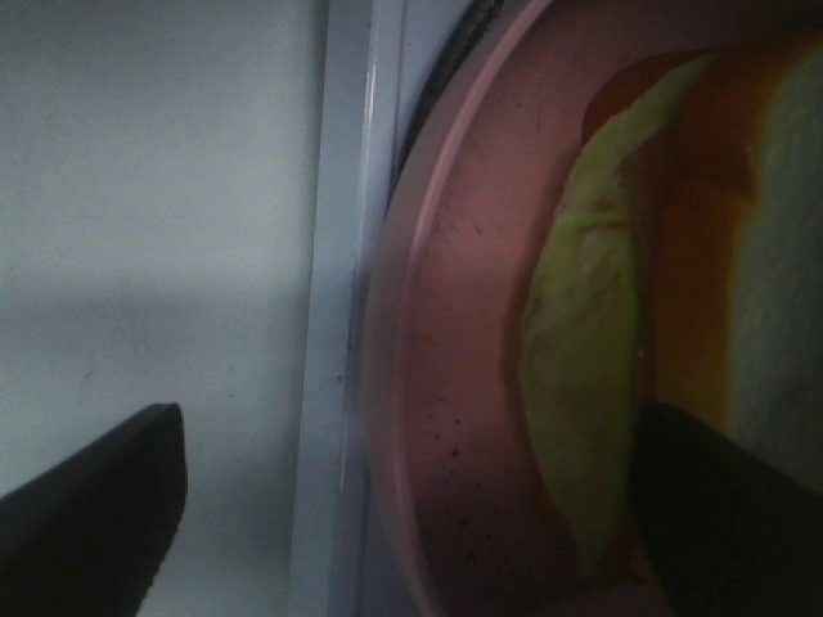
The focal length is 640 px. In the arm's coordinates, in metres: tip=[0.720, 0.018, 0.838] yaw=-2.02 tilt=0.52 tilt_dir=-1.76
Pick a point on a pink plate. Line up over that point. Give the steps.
Pink plate: at (455, 478)
Spot straight below the gripper: (397, 439)
Gap right in the image ≈ 0.027 m
Gap up in the image ≈ -0.027 m
Image right, in the arm's axes = (cos(yaw), sin(yaw)) = (cos(-2.02), sin(-2.02)) = (-0.434, -0.901)
Image up, in the arm's axes = (-sin(yaw), cos(yaw)) = (0.901, -0.434)
Move = gap right · image right + gap up · image up = 0.027 · (-0.434, -0.901) + (-0.027) · (0.901, -0.434) = (-0.036, -0.013) m
Goal = tip + move = (0.720, 0.018) + (-0.036, -0.013) = (0.684, 0.005) m
Distance to move = √((-0.036)² + (-0.013)²) = 0.038 m
Lined up before the move (within 0.02 m)? 0.038 ≥ 0.02, so no
